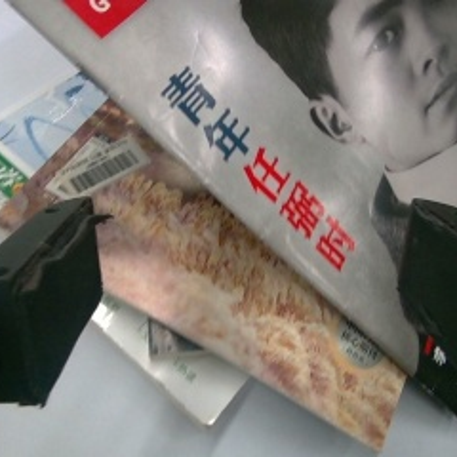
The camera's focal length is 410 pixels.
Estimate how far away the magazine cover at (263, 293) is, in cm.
17.9
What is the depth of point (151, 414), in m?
0.174
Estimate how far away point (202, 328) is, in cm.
16.2
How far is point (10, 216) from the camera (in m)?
0.177
